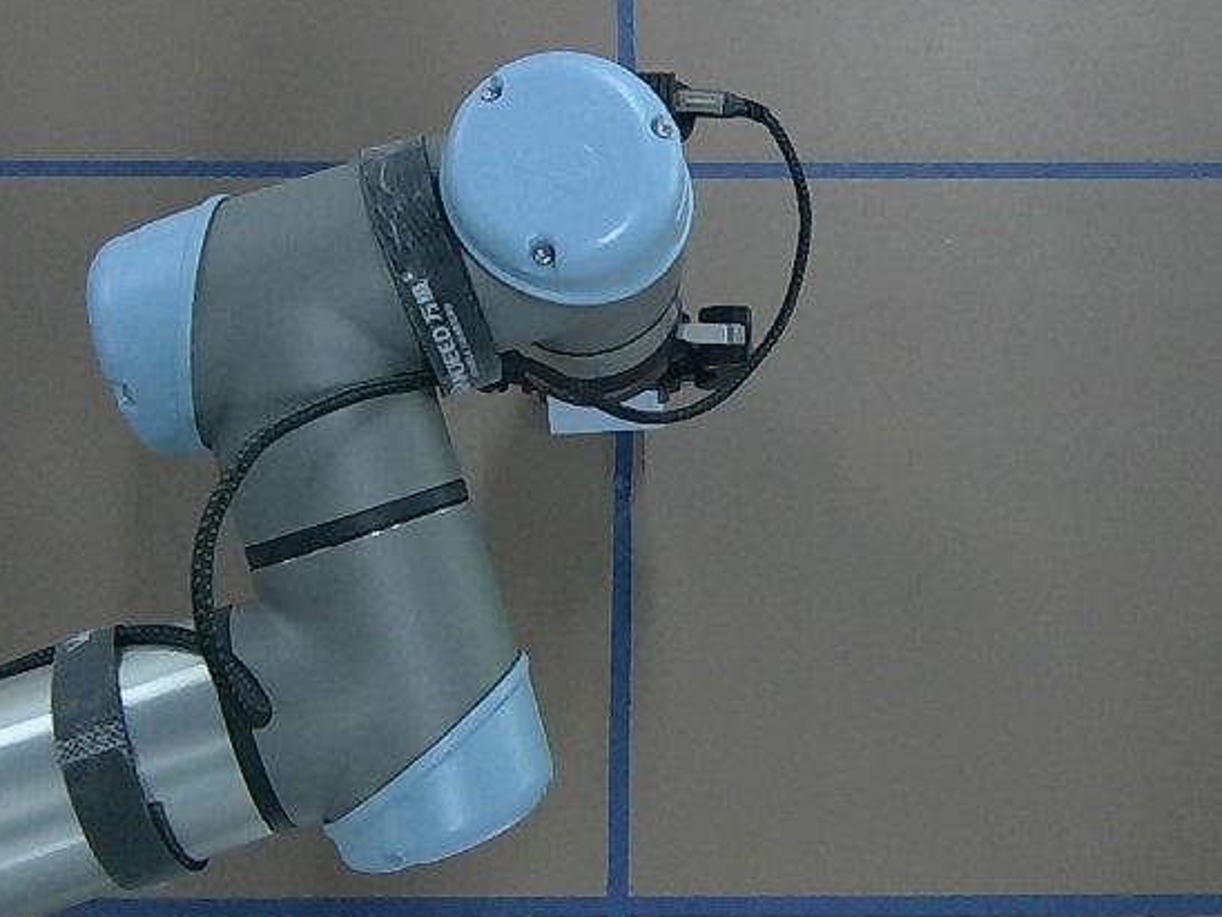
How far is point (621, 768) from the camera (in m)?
0.781
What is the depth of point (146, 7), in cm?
93.4
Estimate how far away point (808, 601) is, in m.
0.814
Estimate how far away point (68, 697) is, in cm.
47.7
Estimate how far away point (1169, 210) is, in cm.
89.5
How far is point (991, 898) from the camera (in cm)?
76.0
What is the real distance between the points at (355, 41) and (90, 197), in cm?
17.8
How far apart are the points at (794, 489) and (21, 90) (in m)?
0.506
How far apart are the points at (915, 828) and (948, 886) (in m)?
0.031
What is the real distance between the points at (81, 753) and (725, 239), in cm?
50.3
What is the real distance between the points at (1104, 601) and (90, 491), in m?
0.538
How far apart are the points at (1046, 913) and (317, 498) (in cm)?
46.3
